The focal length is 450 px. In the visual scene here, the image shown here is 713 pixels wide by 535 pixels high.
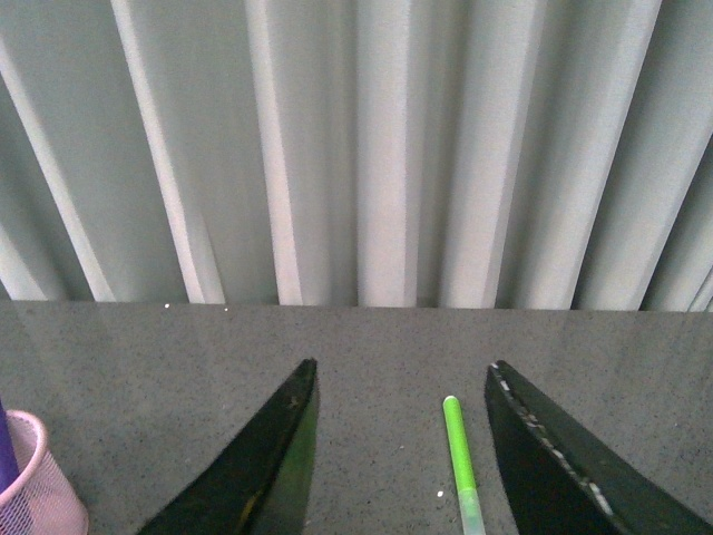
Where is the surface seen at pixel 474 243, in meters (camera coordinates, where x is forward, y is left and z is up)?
(0.533, -0.140, 0.035)

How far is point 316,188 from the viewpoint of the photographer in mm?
517

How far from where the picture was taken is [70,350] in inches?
20.19

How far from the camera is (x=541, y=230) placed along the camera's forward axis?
53.4 centimetres

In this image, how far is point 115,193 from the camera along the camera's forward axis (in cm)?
53.2

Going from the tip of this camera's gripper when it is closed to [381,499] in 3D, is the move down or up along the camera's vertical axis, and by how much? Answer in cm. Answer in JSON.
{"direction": "down", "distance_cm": 15.8}

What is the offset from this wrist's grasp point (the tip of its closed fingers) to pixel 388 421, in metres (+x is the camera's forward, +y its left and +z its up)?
(0.316, -0.021, -0.117)

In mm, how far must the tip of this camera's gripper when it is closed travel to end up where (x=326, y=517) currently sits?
292

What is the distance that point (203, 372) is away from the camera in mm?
479

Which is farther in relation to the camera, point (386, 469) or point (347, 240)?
point (347, 240)

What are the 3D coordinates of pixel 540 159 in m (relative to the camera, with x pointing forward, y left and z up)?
(0.507, -0.211, 0.130)

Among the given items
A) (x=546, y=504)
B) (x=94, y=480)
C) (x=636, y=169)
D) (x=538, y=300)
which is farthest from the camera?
(x=538, y=300)

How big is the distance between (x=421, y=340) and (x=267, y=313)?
19.8 cm

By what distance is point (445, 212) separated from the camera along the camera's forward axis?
54.1cm

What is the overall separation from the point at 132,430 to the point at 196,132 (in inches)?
12.27

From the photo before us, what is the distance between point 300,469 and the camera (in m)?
0.080

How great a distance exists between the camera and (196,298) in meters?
0.589

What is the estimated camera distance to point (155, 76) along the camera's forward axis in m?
0.427

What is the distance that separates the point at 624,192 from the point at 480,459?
342mm

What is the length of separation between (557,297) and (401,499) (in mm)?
340

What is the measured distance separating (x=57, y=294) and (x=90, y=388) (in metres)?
0.224

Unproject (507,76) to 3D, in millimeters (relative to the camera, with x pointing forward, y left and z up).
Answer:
(425, -145, 189)

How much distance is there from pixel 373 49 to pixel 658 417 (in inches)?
17.56

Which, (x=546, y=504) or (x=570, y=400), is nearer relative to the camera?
(x=546, y=504)

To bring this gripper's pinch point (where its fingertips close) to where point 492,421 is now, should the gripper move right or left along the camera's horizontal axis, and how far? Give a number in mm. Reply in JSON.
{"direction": "right", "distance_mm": 21}

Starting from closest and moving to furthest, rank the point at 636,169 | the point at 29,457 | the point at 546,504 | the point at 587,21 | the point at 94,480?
1. the point at 546,504
2. the point at 29,457
3. the point at 94,480
4. the point at 587,21
5. the point at 636,169
